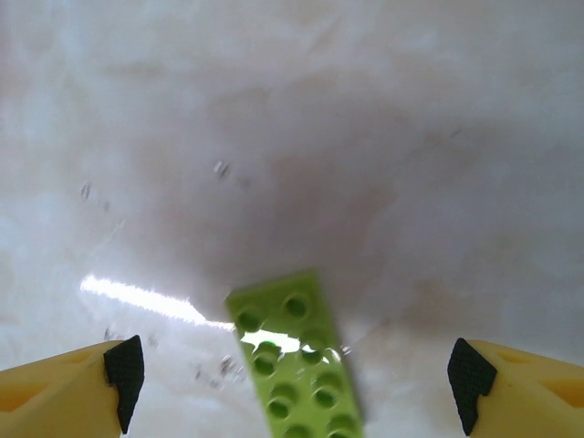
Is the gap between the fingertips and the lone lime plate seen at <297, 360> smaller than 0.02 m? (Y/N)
N

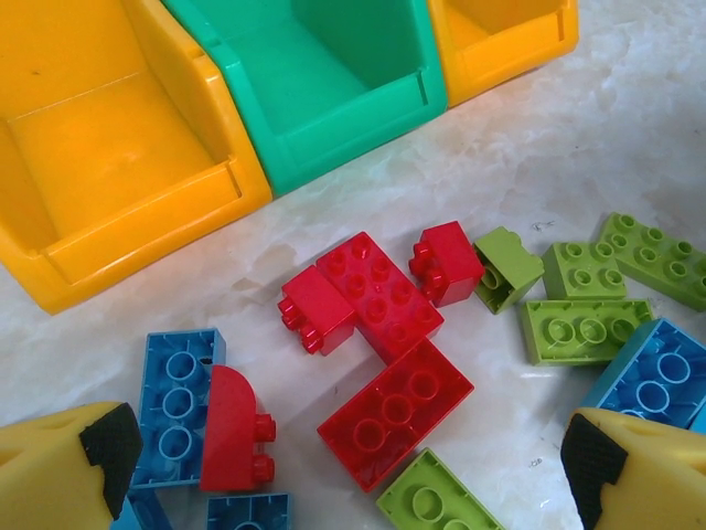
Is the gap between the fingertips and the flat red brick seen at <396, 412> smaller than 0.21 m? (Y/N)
Y

